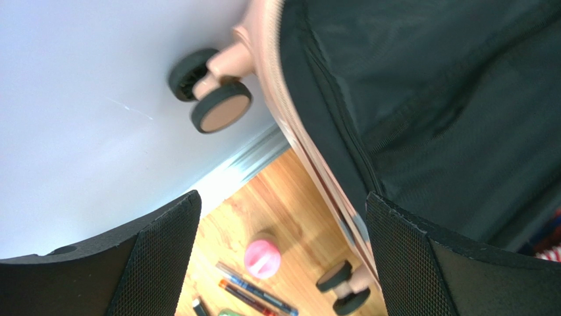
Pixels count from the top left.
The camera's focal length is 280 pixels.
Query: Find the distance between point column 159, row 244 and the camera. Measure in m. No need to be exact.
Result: 0.10
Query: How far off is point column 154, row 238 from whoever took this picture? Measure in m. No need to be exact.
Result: 0.10
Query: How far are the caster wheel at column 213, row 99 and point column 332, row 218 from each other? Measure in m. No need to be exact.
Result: 0.30
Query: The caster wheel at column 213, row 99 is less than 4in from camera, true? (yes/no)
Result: no
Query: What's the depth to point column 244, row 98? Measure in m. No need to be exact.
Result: 0.23
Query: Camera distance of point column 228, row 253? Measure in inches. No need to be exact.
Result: 17
